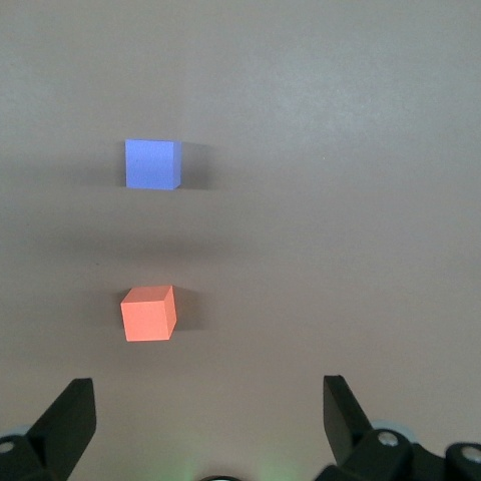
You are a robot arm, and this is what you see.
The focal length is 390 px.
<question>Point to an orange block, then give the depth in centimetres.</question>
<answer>[147, 313], 53.9 centimetres</answer>
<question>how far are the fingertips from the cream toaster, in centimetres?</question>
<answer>No cream toaster visible.</answer>
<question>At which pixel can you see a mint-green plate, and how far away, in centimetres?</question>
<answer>Mint-green plate not visible.</answer>
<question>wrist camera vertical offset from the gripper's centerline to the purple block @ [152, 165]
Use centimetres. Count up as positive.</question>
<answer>+11.7</answer>
